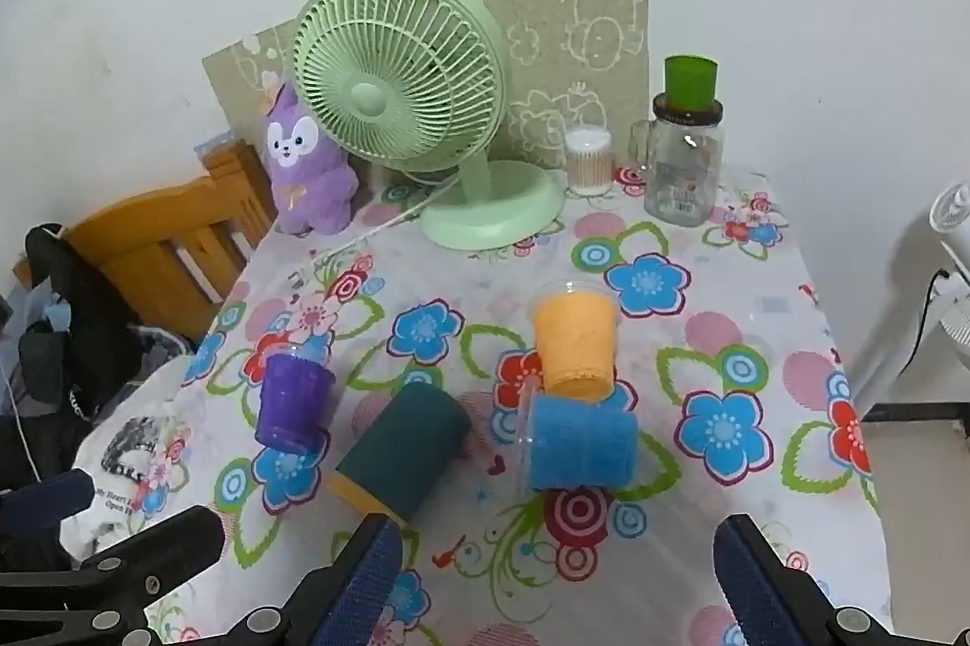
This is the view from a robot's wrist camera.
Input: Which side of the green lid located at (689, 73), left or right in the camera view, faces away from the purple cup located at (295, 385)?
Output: right
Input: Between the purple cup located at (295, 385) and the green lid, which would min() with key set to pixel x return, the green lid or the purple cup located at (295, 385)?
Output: the purple cup
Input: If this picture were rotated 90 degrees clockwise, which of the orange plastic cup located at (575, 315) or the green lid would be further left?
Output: the orange plastic cup
